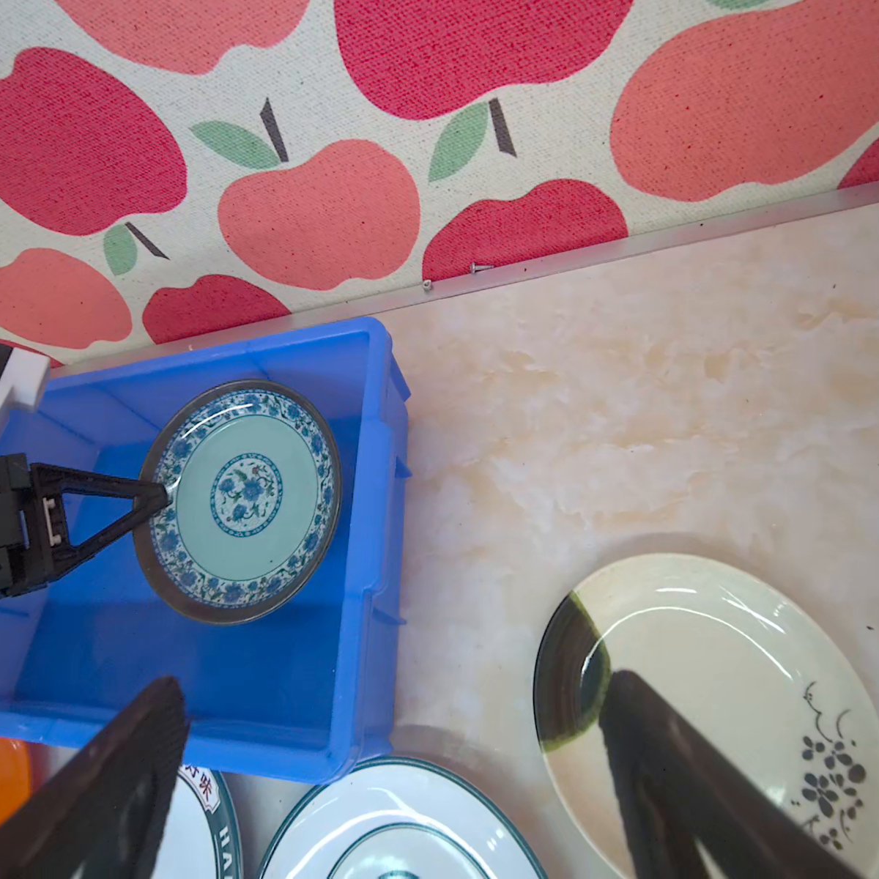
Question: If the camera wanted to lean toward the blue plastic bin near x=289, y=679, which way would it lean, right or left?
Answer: Left

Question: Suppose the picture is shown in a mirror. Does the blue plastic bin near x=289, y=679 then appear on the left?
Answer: No

